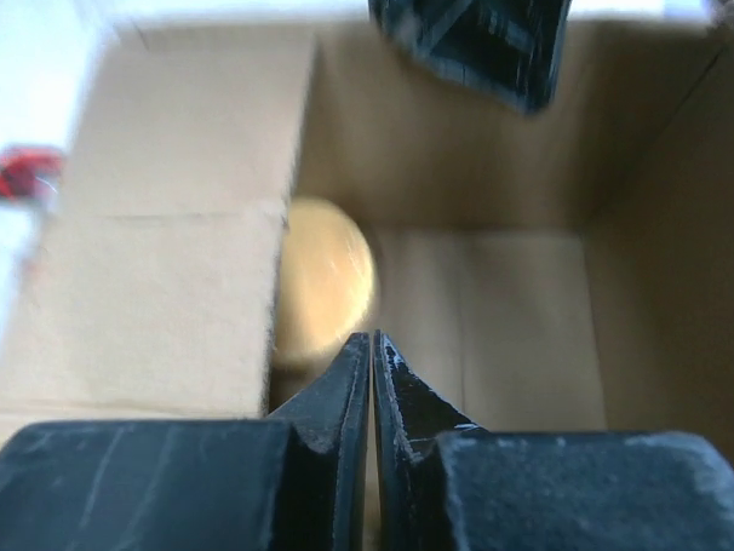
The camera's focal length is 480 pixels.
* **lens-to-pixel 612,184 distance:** 28.6cm
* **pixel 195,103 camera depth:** 19.0cm
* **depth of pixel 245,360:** 14.6cm
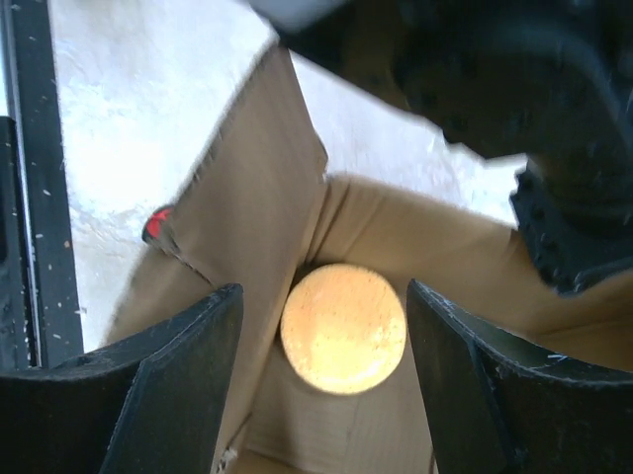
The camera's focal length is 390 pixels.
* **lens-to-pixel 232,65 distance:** 39.8cm
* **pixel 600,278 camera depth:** 18.6cm
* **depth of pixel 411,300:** 13.9cm
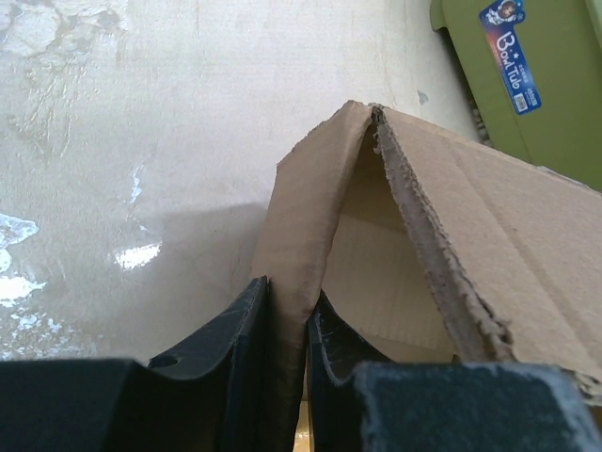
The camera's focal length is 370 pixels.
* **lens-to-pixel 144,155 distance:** 27.3cm
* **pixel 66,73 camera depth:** 25.4cm
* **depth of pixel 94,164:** 25.6cm
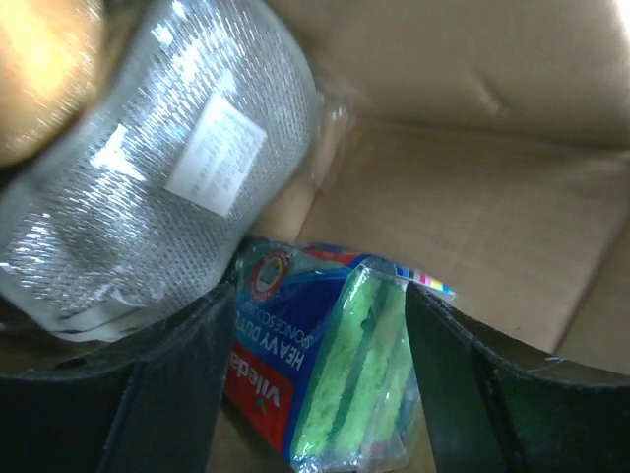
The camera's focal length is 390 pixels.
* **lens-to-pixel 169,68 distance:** 13.4cm
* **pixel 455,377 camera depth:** 9.1cm
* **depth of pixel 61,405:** 4.8cm
